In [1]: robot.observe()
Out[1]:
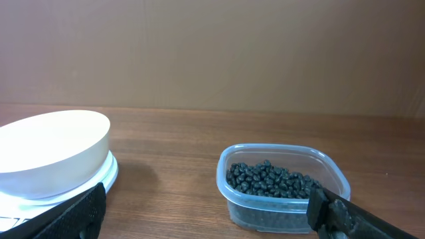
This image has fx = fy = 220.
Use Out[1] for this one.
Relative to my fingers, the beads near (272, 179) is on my right.
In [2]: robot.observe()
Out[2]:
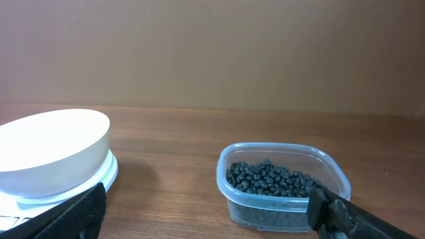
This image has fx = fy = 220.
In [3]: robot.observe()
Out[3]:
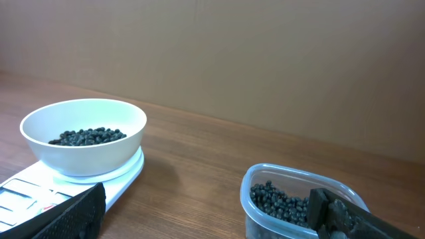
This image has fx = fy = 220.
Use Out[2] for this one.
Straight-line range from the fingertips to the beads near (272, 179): 21 cm.
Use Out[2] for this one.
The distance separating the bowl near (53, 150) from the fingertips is 37 cm.
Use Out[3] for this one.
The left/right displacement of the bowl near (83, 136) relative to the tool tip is 21 cm left.
